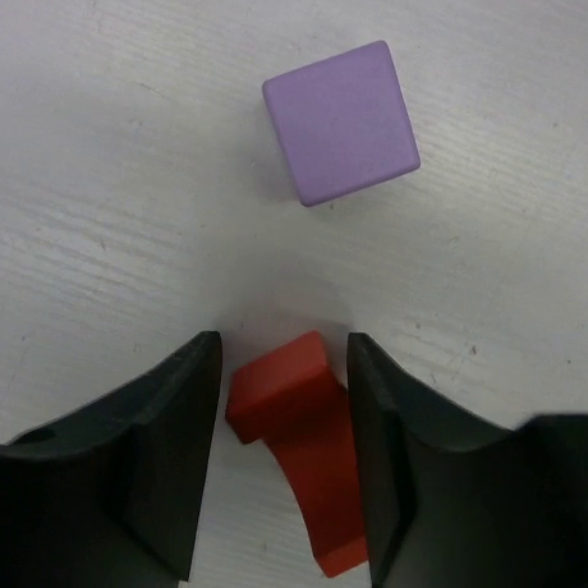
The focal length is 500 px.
**Hey, how wide's the purple cube near column 339, row 114, in m?**
0.028m

**What's the camera's distance to the purple cube near column 339, row 114, in m?**
0.110m

**the depth at the red-orange arch block near column 288, row 402, in m?**
0.130m

